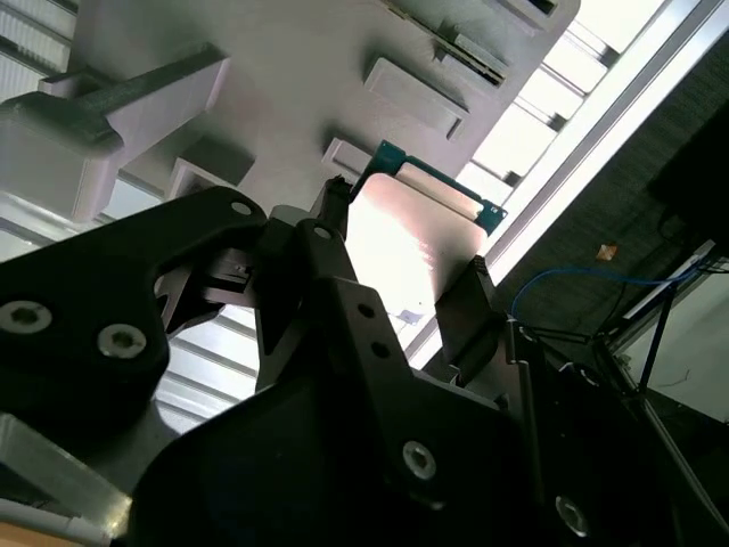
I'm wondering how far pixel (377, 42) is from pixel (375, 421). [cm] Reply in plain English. That's roughly 21.4 centimeters.
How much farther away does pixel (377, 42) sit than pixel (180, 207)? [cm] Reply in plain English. Close to 12.8 centimeters.
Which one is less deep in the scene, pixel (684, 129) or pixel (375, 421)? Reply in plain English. That's pixel (375, 421).
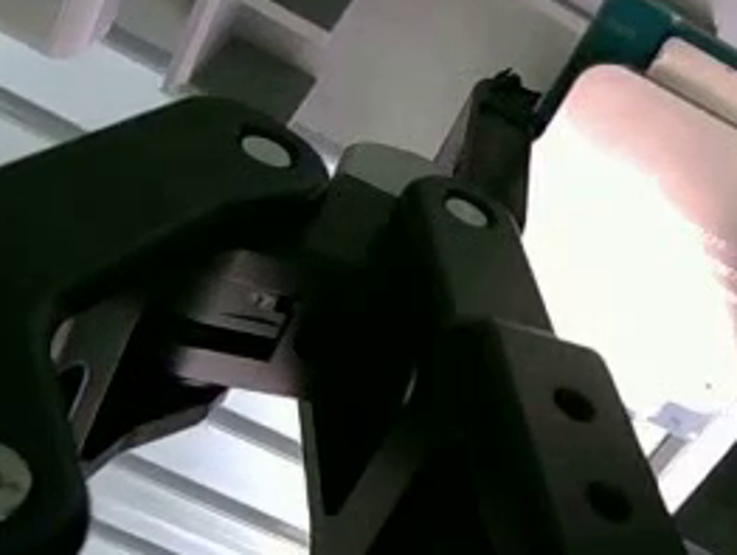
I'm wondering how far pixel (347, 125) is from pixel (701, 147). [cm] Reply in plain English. That's roughly 20.4 centimeters.
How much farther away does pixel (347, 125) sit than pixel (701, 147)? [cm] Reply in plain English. Close to 19.6 centimeters.
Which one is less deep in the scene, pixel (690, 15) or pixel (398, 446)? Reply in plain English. That's pixel (398, 446).
